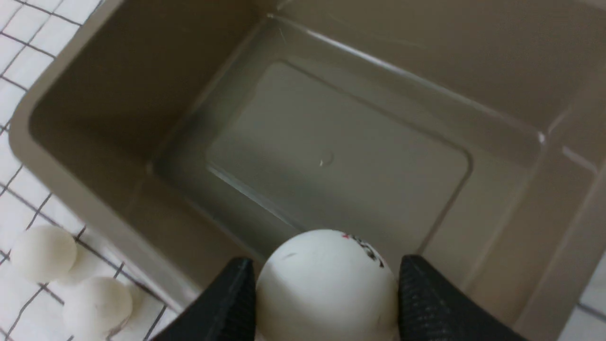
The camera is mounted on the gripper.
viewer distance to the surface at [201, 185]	31.6 cm.
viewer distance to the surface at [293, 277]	10.6 cm.
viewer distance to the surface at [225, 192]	30.9 cm.
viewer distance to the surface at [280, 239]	28.6 cm.
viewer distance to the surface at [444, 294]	9.2 cm.
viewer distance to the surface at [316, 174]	29.8 cm.
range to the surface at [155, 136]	33.0 cm.
